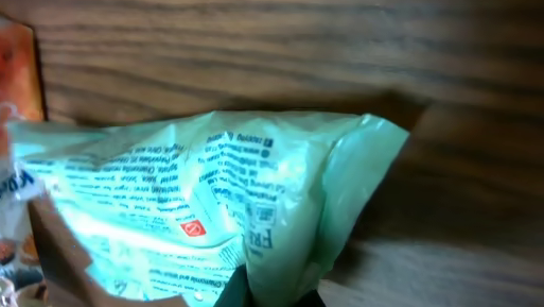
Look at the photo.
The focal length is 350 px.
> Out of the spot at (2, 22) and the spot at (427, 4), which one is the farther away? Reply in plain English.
The spot at (2, 22) is deeper.
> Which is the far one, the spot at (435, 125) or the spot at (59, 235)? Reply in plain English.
That would be the spot at (59, 235).
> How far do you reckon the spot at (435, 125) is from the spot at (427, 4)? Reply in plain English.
~2.6 cm
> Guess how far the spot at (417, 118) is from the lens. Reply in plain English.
I'd estimate 7.8 cm.
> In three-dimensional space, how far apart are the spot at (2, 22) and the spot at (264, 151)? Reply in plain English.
I'd say 11.3 cm.
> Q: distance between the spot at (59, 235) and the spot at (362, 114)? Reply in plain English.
Straight line: 17.1 cm.
